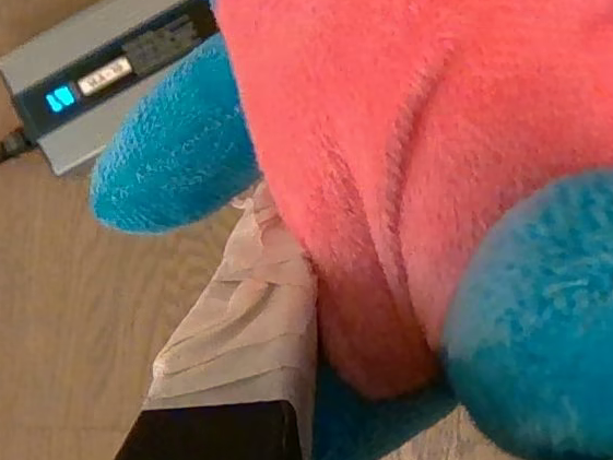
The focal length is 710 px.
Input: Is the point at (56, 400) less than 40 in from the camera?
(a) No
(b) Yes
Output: (b) Yes
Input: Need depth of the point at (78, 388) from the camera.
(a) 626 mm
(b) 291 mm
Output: (a) 626 mm
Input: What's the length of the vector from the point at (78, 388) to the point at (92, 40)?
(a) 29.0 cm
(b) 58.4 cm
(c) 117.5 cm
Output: (a) 29.0 cm
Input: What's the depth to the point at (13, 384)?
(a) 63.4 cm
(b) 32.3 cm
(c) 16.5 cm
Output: (a) 63.4 cm
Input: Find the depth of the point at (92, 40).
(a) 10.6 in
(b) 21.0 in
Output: (b) 21.0 in
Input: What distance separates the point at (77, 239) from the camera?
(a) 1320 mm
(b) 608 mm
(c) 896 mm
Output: (b) 608 mm
